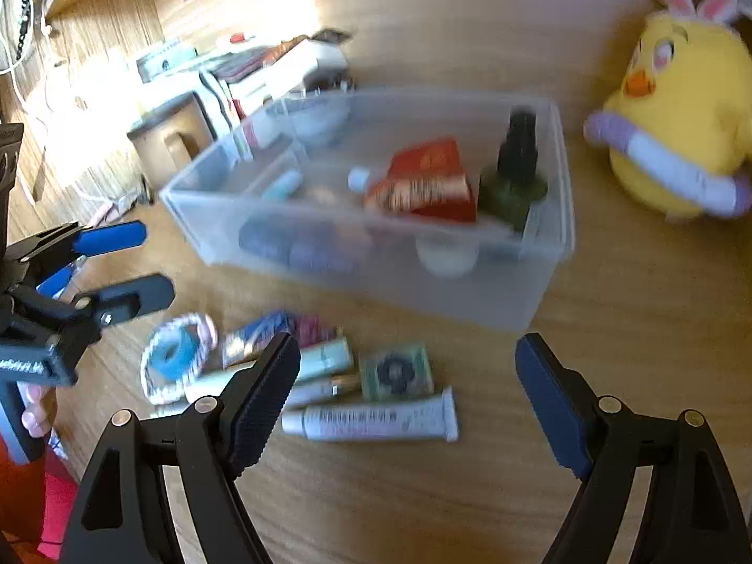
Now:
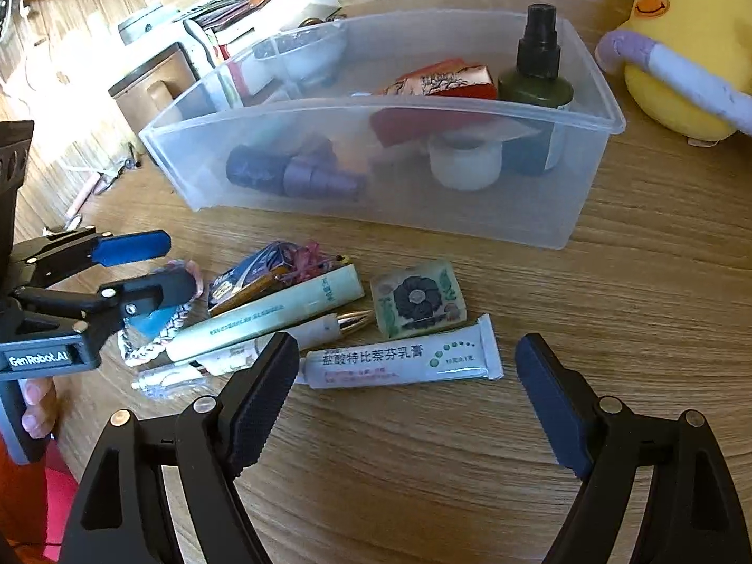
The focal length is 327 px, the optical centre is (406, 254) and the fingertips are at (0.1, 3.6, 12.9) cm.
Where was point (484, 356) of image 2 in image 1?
[445, 421]
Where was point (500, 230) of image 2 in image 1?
[471, 314]
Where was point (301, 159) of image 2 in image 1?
[305, 238]
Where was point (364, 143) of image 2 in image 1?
[361, 230]
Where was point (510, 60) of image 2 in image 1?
[493, 155]
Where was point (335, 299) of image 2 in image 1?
[330, 366]
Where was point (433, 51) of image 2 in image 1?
[428, 123]
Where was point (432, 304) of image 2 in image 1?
[407, 379]
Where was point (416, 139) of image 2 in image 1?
[404, 231]
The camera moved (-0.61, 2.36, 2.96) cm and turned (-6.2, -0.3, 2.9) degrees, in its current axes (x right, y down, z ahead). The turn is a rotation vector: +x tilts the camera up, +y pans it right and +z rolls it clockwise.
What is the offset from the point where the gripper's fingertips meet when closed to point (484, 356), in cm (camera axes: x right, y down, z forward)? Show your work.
In image 1: (445, 421)
Lens distortion: noticeable, but triangulation still works here
With the camera's turn undone = (445, 421) rotated by (6.2, 0.3, -2.9) degrees = (452, 377)
Disparity in x = 452 - 484 = -32 px
Pixels from centre = 452 - 406 = 46 px
Depth = (focal length · move right - pixels from centre · move ahead) / disparity = (327 · (-0.61) - 46 · 2.96) / (-32) = (-199.47 - 136.16) / (-32) = -335.63 / (-32) = 10.5 cm
Right of the camera ≈ 2.7 cm
Down from the camera ≈ 3.4 cm
Offset = (right, down, depth) - fingertips = (2.7, 3.4, 10.5) - (0.1, 3.6, 12.9) = (2.6, -0.2, -2.4) cm
Is that point where the fingertips would close? maybe
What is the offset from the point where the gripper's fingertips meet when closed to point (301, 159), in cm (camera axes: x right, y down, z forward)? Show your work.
In image 1: (305, 238)
Lens distortion: too large to triangulate
Depth by eye ≈ 14.3 cm
Right of the camera ≈ -4.9 cm
Down from the camera ≈ -4.5 cm
Offset = (right, down, depth) - fingertips = (-4.9, -4.5, 14.3) - (0.1, 3.6, 12.9) = (-5.0, -8.1, 1.4) cm
Is that point where the fingertips would close? no
